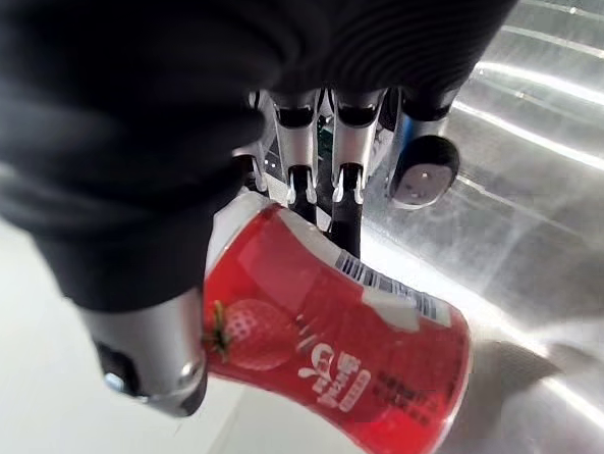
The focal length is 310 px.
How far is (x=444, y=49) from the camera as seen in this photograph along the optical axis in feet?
0.248

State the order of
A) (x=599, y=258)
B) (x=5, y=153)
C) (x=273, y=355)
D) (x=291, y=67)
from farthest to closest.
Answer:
1. (x=599, y=258)
2. (x=273, y=355)
3. (x=291, y=67)
4. (x=5, y=153)

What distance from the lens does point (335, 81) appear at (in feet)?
0.279

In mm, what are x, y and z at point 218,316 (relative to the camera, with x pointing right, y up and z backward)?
(-25, -27, -92)

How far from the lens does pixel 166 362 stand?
7.2 centimetres

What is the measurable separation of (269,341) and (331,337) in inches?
0.76

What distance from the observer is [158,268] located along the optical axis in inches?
2.41

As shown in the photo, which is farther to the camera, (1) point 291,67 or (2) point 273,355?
(2) point 273,355

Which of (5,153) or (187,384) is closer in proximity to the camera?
(5,153)

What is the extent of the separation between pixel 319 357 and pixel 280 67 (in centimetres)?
7.9

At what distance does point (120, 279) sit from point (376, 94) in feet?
0.348

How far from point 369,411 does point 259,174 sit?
12.3cm

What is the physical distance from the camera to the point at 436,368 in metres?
0.098

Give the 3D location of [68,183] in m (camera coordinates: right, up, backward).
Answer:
(-0.037, 0.007, -0.049)

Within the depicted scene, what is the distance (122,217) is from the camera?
53 millimetres

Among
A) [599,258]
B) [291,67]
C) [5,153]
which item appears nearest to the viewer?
[5,153]

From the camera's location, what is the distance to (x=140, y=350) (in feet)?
0.225

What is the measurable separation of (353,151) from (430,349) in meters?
0.095

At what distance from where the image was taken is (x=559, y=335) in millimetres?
290

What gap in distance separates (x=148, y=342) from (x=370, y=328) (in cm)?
6.5

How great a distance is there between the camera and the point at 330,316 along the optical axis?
0.320ft

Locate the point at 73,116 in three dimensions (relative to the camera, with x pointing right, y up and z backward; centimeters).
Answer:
(-3.3, 1.6, -4.4)

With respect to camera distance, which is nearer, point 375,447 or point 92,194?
point 92,194
